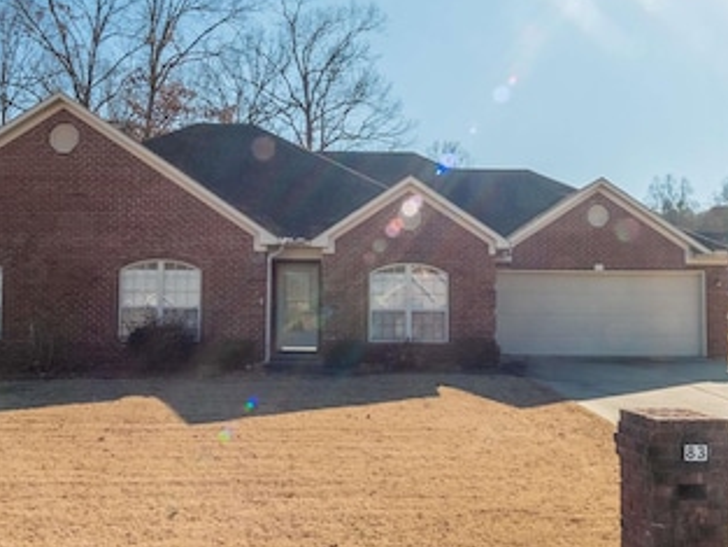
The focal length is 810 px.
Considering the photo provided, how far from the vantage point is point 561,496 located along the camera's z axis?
691 cm

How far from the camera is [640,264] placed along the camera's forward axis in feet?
65.9

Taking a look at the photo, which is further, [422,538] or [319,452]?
[319,452]

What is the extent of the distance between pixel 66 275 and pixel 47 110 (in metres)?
3.37

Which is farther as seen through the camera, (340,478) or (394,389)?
(394,389)

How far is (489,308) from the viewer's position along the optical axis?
1702 centimetres

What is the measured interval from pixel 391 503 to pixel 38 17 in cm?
3063

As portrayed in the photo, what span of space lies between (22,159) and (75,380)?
16.6 feet

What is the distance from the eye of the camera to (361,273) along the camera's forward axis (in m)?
17.0

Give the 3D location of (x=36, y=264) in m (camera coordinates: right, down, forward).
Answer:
(-6.62, -0.19, 16.18)

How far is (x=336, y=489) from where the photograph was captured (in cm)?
702

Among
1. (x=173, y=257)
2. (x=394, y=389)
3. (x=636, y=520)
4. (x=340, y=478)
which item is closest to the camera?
(x=636, y=520)

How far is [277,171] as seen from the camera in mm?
20943

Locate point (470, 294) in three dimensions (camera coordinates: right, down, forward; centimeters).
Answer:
(225, 45, 1710)

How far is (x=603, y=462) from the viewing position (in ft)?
27.4

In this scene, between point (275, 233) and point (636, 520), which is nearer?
point (636, 520)

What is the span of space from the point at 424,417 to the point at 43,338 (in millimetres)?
8159

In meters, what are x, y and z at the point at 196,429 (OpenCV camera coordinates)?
(-2.05, 1.90, 9.79)

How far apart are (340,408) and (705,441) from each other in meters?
7.57

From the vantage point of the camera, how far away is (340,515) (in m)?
6.23

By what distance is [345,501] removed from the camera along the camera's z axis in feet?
21.8

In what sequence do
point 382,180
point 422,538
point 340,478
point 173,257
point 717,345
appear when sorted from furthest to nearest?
1. point 382,180
2. point 717,345
3. point 173,257
4. point 340,478
5. point 422,538

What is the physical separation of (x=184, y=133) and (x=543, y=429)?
15.0 m
